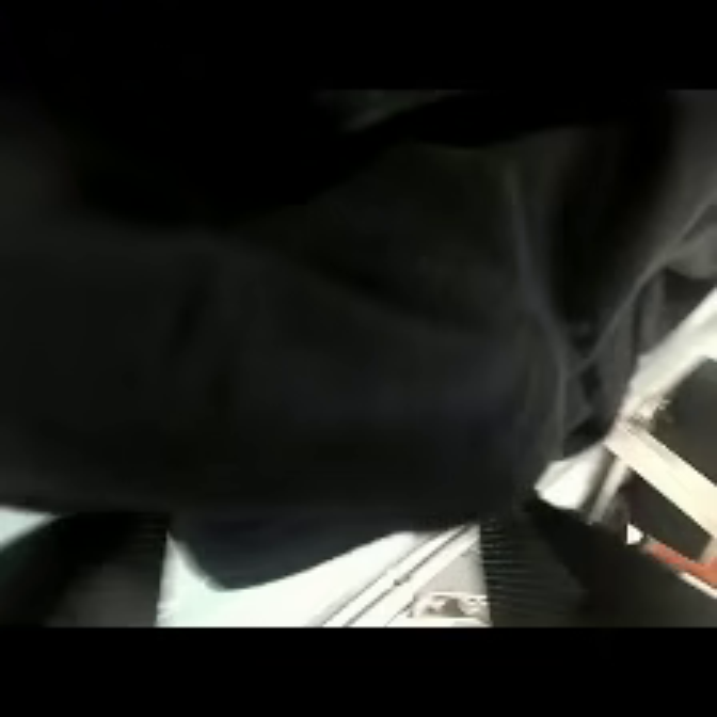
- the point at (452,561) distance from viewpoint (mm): 400
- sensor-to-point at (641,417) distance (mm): 524
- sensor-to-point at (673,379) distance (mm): 525
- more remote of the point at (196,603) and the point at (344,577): point at (344,577)
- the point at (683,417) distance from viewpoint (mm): 524
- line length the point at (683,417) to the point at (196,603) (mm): 401
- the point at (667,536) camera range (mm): 566
